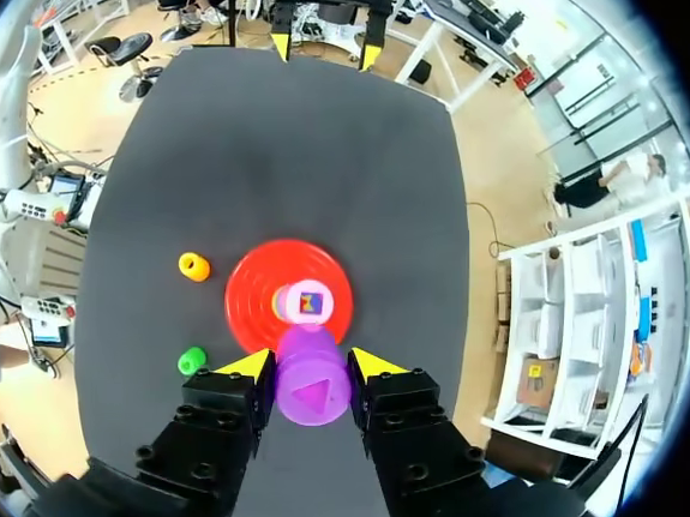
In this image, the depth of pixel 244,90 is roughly 37.2 cm.
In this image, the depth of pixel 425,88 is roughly 155.2 cm.
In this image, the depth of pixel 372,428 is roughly 6.7 cm.
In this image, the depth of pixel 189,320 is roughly 29.0 cm.
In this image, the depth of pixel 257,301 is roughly 30.2 cm.
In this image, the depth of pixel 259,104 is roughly 37.5 cm.
